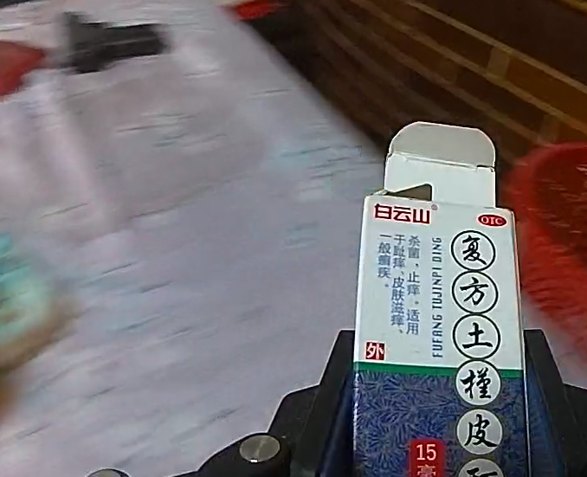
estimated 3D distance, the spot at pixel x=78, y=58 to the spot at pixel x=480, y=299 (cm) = 51.1
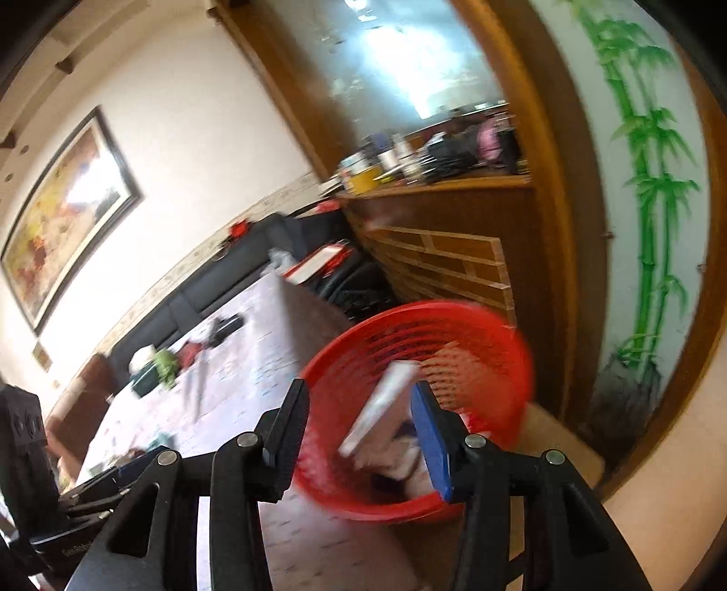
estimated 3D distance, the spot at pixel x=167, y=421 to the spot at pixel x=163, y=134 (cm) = 194.4
